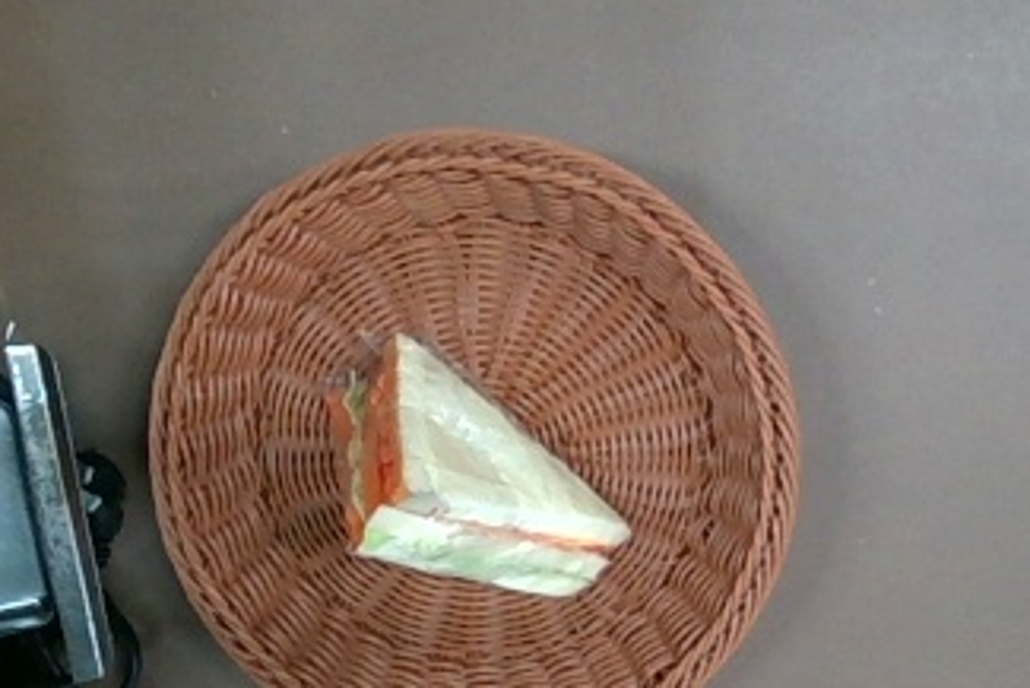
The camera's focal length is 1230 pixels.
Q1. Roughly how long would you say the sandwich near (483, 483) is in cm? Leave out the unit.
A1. 13.5

